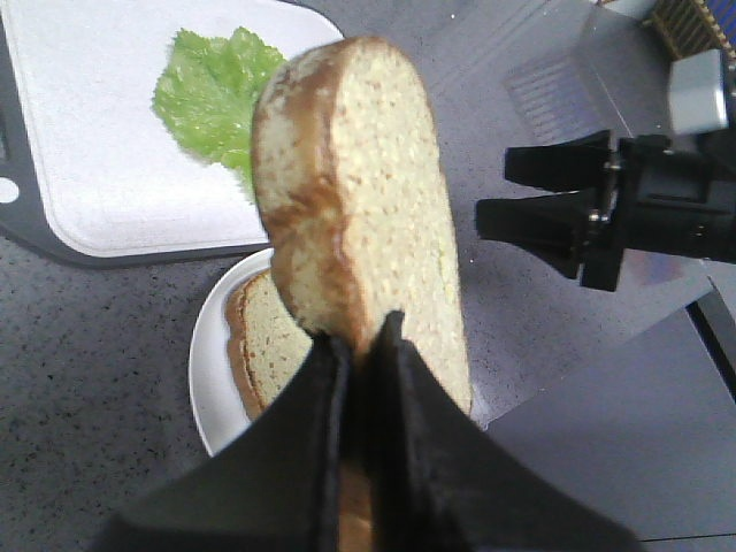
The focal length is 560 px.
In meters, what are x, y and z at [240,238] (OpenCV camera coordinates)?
(-0.089, -0.008, 0.393)

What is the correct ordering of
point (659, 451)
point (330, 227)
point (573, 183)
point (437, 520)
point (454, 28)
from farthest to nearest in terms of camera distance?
point (659, 451), point (454, 28), point (573, 183), point (330, 227), point (437, 520)

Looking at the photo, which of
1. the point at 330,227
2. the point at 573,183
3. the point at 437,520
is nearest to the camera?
the point at 437,520

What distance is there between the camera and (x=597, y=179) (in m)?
0.394

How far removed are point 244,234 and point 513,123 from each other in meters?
0.467

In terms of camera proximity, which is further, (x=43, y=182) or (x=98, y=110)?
(x=98, y=110)

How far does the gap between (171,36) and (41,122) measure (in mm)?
136

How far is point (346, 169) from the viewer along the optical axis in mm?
113

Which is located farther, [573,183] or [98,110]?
[573,183]

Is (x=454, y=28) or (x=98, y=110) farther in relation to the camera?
(x=454, y=28)

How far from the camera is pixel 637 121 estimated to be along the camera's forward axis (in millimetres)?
1063

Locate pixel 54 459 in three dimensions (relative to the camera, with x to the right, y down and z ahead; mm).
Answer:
(-153, 102, 277)

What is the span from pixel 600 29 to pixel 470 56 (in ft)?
1.903

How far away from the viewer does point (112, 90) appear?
0.379m

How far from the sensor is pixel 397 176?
13.8 centimetres

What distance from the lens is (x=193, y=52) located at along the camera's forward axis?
41.5 centimetres

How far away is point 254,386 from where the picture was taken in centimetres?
33.2

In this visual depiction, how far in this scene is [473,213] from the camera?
594 mm

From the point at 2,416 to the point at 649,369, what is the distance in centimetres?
101.5

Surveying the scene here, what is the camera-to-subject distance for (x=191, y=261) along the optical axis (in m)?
0.368

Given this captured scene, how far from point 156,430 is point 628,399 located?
37.97 inches

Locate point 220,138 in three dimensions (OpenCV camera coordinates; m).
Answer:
(-0.107, -0.081, 0.408)

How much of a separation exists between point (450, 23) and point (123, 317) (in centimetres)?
59.3
